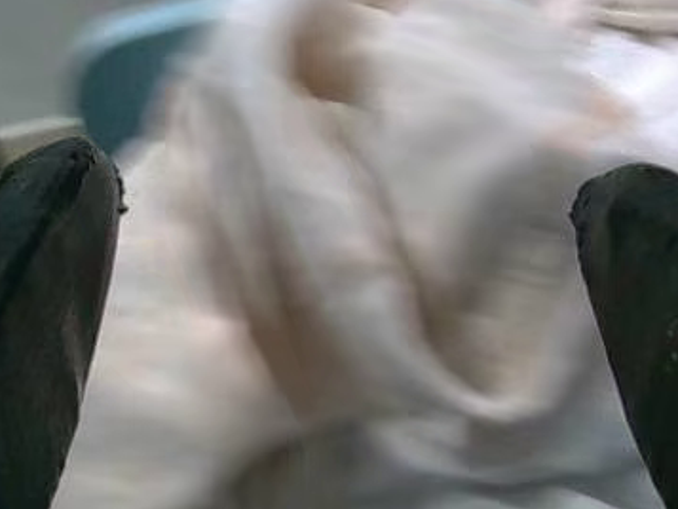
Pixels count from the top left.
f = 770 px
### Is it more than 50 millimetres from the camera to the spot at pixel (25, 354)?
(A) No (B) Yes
B

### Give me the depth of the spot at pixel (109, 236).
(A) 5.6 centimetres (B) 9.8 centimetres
B

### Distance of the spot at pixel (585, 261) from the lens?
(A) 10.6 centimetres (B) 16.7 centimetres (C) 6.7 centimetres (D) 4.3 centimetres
A

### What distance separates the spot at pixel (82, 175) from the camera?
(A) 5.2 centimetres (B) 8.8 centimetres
B

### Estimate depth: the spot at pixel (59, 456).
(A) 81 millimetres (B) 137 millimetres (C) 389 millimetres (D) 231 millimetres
A

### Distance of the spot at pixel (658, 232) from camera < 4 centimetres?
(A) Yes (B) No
B

